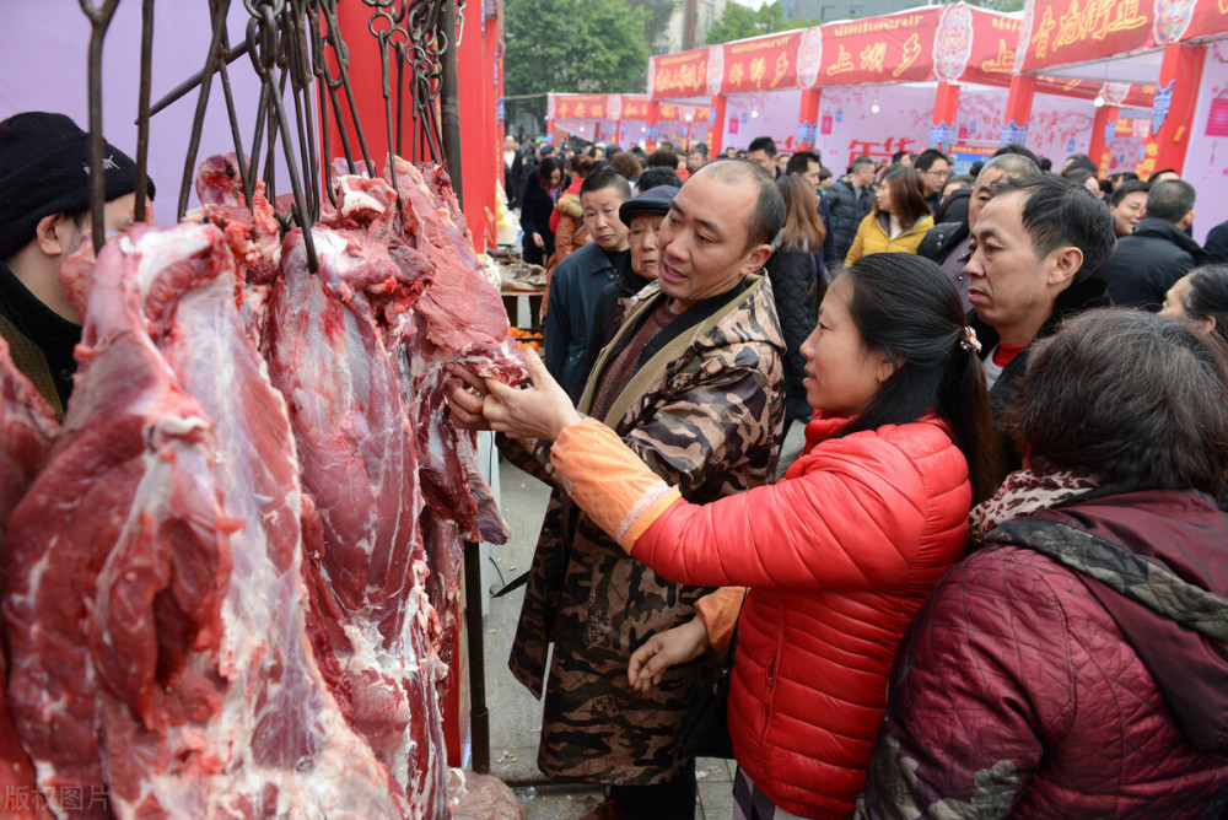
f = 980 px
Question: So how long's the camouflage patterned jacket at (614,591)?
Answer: 0.93 metres

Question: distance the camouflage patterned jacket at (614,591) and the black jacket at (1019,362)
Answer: 0.84 metres

